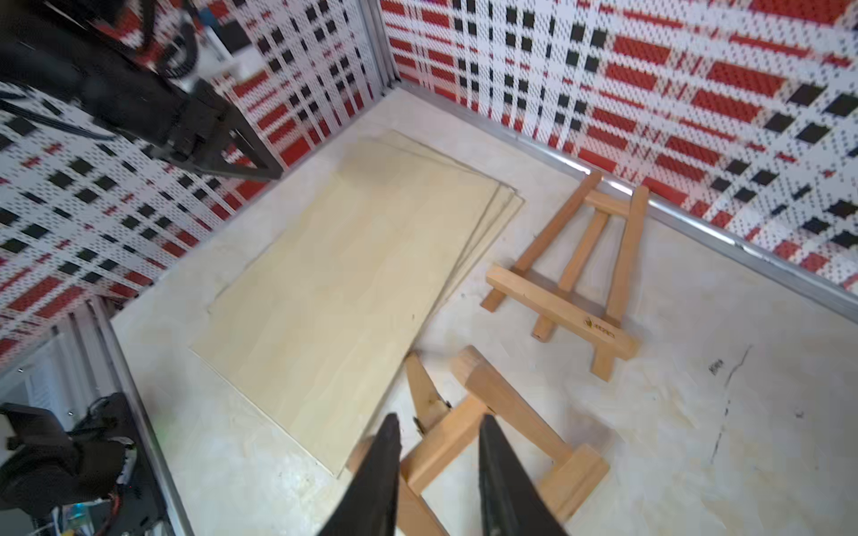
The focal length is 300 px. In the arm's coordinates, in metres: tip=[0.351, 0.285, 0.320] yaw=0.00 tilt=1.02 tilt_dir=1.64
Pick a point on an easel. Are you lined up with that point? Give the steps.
Easel: at (451, 427)
Going straight down, the gripper lands at: (452, 448)
Offset right in the picture ≈ -0.001 m
Offset up in the picture ≈ 0.010 m
Picture right, in the arm's axes = (cos(yaw), sin(yaw)) = (cos(0.00), sin(0.00)) = (1.000, 0.000)
Picture up, in the arm's axes = (-sin(yaw), cos(yaw)) = (0.000, 1.000)
Move = offset right · picture right + offset up · picture up = -0.001 · (1.000, 0.000) + 0.010 · (0.000, 1.000) = (-0.001, 0.010) m
New position = tip + move = (0.351, 0.285) + (-0.001, 0.010) = (0.350, 0.295) m
Distance to move = √((-0.001)² + 0.010²) = 0.010 m
Lined up (within 0.02 m)? 0.010 < 0.02, so yes
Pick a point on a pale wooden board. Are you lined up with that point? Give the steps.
Pale wooden board: at (317, 320)
Going straight down, the gripper lands at: (452, 448)
Offset right in the picture ≈ -0.209 m
Offset up in the picture ≈ 0.160 m
Picture right, in the arm's axes = (cos(yaw), sin(yaw)) = (cos(0.00), sin(0.00)) = (1.000, 0.000)
Picture up, in the arm's axes = (-sin(yaw), cos(yaw)) = (0.000, 1.000)
Move = offset right · picture right + offset up · picture up = -0.209 · (1.000, 0.000) + 0.160 · (0.000, 1.000) = (-0.209, 0.160) m
New position = tip + move = (0.351, 0.285) + (-0.209, 0.160) = (0.142, 0.445) m
Distance to move = √((-0.209)² + 0.160²) = 0.263 m
Lined up (within 0.02 m)? 0.263 ≥ 0.02, so no
